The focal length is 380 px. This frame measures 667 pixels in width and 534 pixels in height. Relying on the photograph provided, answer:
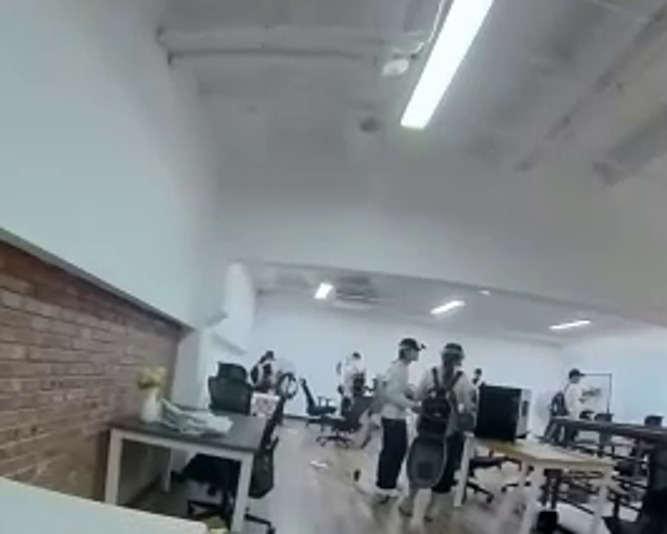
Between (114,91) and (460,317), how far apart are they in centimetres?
530.0

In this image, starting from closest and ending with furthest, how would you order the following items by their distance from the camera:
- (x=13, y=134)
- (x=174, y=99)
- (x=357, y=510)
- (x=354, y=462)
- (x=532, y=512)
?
(x=13, y=134) < (x=174, y=99) < (x=532, y=512) < (x=357, y=510) < (x=354, y=462)

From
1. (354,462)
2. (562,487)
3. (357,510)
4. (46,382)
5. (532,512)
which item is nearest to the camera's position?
(46,382)

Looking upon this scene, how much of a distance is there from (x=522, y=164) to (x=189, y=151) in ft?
10.69

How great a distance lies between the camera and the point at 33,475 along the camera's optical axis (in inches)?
38.42

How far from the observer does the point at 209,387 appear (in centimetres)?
318.1

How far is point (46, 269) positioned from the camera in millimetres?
1139

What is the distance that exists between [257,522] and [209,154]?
9.610 feet

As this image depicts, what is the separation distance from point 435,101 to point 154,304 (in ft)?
6.95

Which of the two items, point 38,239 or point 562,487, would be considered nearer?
point 38,239

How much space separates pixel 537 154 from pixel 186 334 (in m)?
3.78

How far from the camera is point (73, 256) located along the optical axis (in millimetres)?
1127

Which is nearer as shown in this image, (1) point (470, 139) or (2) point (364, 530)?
(2) point (364, 530)

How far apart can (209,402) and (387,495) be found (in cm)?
204.9

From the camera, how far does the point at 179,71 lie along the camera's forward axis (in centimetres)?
218.1

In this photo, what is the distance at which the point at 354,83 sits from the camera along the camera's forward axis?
8.695 ft

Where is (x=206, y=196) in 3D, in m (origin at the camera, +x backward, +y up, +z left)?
(-3.178, 0.633, 1.053)

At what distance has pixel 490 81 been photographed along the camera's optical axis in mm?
2974

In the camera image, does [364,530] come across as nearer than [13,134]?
No

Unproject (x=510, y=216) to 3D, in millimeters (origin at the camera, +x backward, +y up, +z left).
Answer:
(-3897, 530, -1757)

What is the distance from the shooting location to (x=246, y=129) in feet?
10.36

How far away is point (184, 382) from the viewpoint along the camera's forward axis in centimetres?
299.0

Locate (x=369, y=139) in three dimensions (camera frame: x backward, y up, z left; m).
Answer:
(-3.742, 1.210, -0.365)
